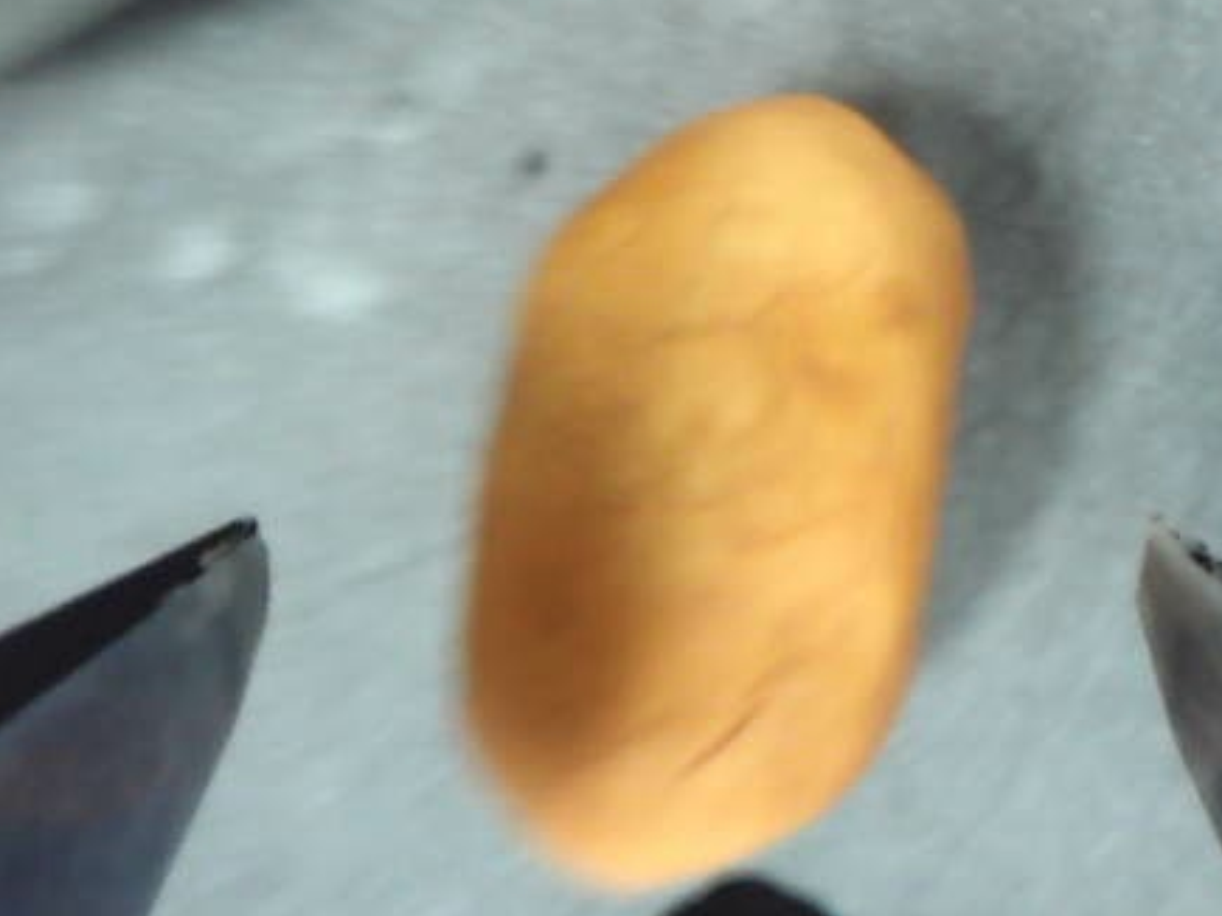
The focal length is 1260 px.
* **the potato real-world length:** 9 cm.
* **the potato z distance from camera:** 13 cm.
* **the potato grasp width:** 5 cm.
